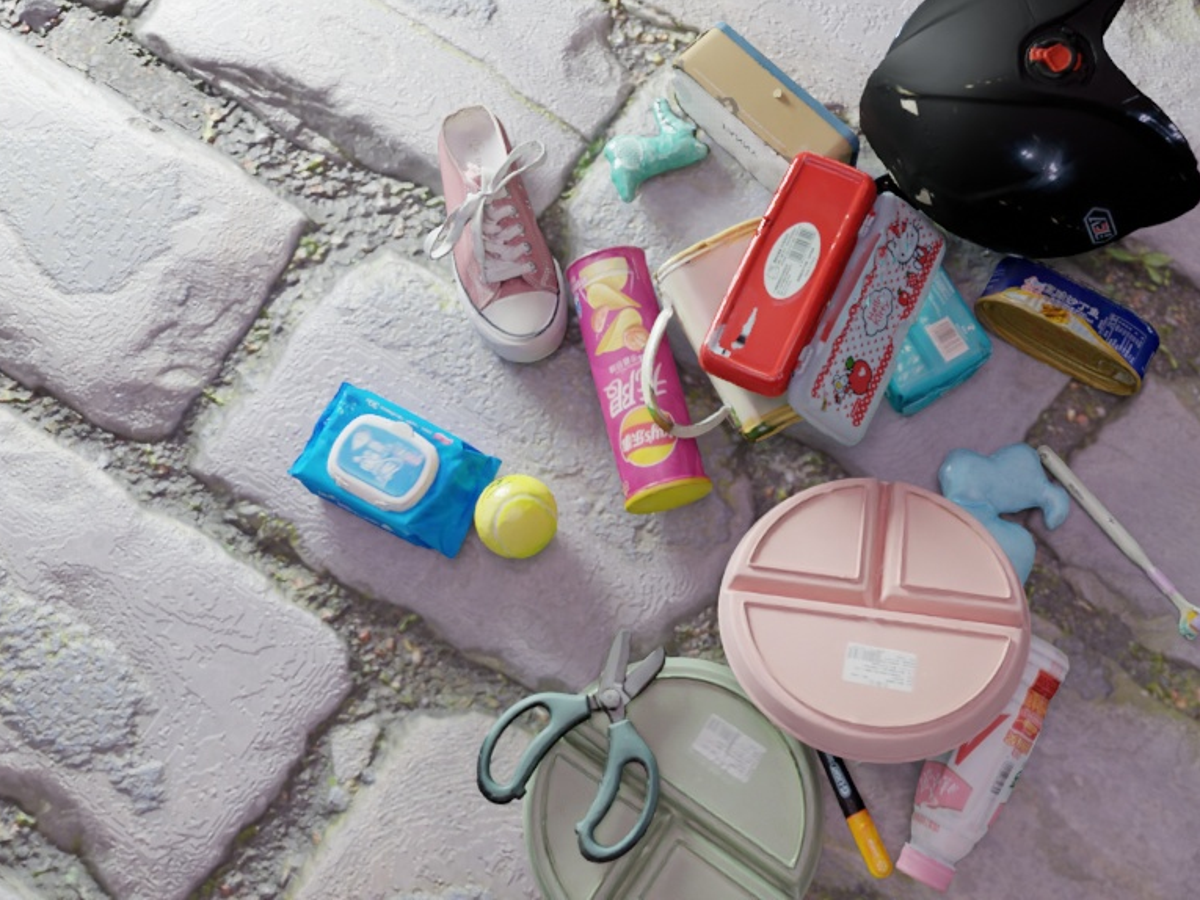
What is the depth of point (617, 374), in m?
1.129
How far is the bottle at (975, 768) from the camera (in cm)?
107.4
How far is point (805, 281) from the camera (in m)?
1.095
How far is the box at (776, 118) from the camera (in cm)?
122.9
